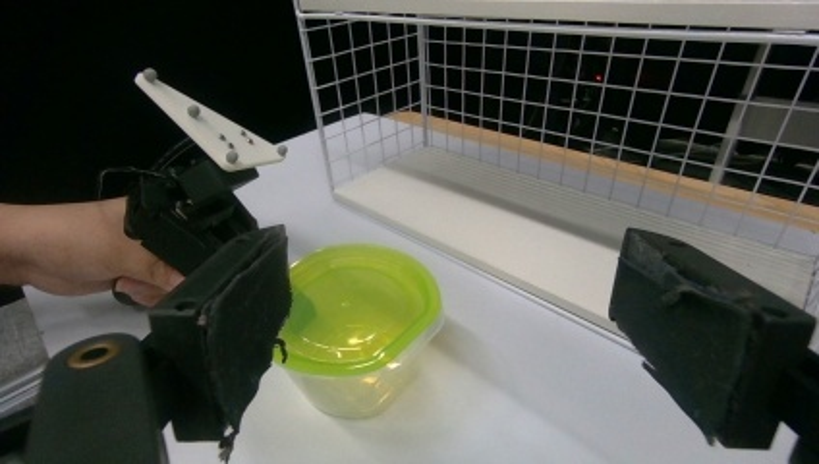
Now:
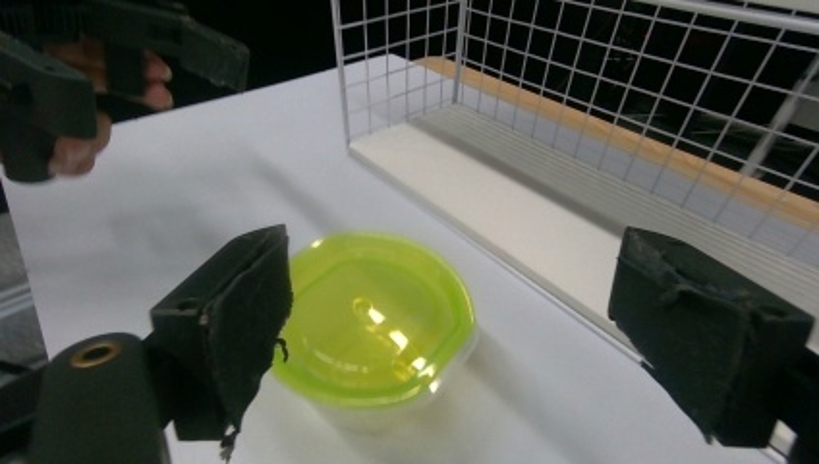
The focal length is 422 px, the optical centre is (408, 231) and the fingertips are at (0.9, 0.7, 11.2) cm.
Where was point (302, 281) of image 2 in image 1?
[297, 284]
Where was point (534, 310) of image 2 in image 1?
[512, 307]
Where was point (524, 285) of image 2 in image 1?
[502, 288]
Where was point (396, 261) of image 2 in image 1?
[377, 267]
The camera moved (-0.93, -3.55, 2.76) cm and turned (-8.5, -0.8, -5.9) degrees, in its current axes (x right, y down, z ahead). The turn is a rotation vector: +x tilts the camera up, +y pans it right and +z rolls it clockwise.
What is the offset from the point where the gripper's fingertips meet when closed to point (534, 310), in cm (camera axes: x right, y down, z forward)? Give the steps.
In image 1: (512, 307)
Lens distortion: small
With the camera's turn undone = (512, 307) rotated by (8.5, 0.8, 5.9) degrees = (511, 254)
Shift in y = 254 − 310 = -56 px
Pixels from centre = 254 − 231 = 23 px
Depth = (focal length × move down − pixels from centre × move ahead) / shift = (422 × (-3.55) − 23 × 2.76) / (-56) = (-1498.1 − 63.48) / (-56) = -1561.58 / (-56) = 27.9 cm
Right of the camera = (x − centre x) × depth / focal length = (534 − 408) × 27.9 / 422 = 8.3 cm
Down from the camera = (y − centre y) × depth / focal length = (310 − 231) × 27.9 / 422 = 5.2 cm
From the fingertips = (right, down, depth) − fingertips = (8.3, 5.2, 27.9) − (0.9, 0.7, 11.2) = (7.4, 4.5, 16.7) cm
Would the fingertips close on that exact spot? no
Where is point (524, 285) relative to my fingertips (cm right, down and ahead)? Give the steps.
In image 1: (502, 288)
Lens distortion: small
With the camera's turn undone = (502, 288) rotated by (8.5, 0.8, 5.9) degrees = (504, 235)
Shift in y = 235 − 285 = -50 px
Pixels from centre = 235 − 231 = 4 px
Depth = (focal length × move down − pixels from centre × move ahead) / shift = (422 × (-3.55) − 4 × 2.76) / (-50) = (-1498.1 − 11.04) / (-50) = -1509.14 / (-50) = 30.2 cm
Right of the camera = (x − centre x) × depth / focal length = (524 − 408) × 30.2 / 422 = 8.3 cm
Down from the camera = (y − centre y) × depth / focal length = (285 − 231) × 30.2 / 422 = 3.9 cm
From the fingertips = (right, down, depth) − fingertips = (8.3, 3.9, 30.2) − (0.9, 0.7, 11.2) = (7.4, 3.2, 19.0) cm
Would the fingertips close on that exact spot? no
